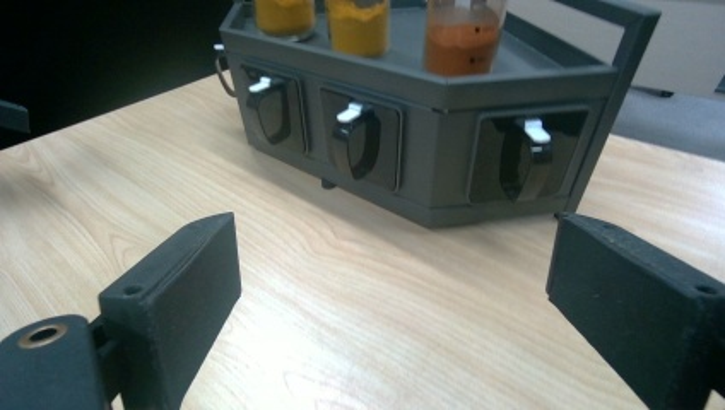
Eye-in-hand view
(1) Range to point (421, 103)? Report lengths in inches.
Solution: roughly 12.1 inches
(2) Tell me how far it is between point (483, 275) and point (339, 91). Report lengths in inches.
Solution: roughly 8.7 inches
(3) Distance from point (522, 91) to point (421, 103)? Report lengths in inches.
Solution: roughly 3.1 inches
